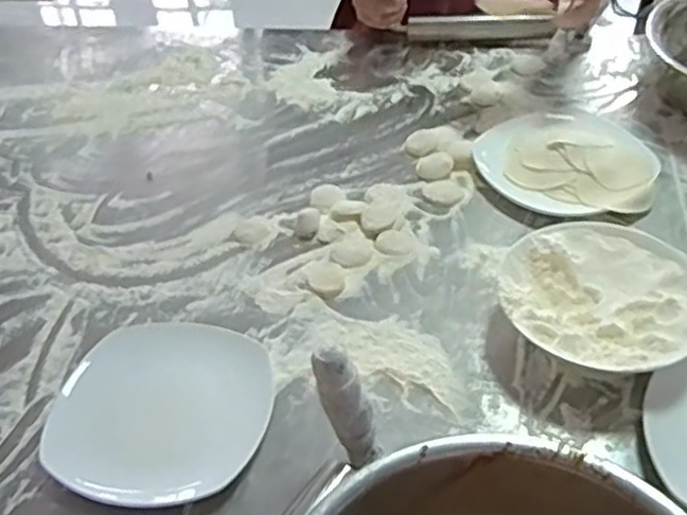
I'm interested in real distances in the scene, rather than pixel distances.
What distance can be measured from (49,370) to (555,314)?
1.476 feet

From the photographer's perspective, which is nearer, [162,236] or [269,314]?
[269,314]

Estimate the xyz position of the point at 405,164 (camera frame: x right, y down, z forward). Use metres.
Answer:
(0.071, -0.103, 0.856)

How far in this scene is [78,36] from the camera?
113.0cm

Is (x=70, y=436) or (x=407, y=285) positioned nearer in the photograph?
(x=70, y=436)

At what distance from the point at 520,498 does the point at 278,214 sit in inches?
16.49

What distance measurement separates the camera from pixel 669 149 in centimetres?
85.6

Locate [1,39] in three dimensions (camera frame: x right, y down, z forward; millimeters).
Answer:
(-520, -328, 1153)

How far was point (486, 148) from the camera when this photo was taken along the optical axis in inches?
33.08

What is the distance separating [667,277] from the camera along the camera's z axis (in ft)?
2.108

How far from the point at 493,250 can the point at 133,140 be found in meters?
0.470

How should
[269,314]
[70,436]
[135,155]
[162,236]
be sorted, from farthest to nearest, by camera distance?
[135,155] > [162,236] > [269,314] > [70,436]

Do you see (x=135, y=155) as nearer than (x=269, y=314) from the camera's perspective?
No

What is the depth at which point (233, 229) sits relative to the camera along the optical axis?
2.597ft

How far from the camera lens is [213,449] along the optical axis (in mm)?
574

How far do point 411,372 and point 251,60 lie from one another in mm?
593

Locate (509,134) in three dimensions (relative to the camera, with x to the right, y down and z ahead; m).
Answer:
(0.188, -0.137, 0.848)

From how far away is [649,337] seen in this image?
0.598 m

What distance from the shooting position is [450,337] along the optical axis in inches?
26.03

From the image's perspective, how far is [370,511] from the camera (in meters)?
0.473

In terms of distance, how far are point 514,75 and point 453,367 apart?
504 millimetres

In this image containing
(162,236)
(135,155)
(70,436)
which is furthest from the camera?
(135,155)

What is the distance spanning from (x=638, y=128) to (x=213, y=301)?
541 mm
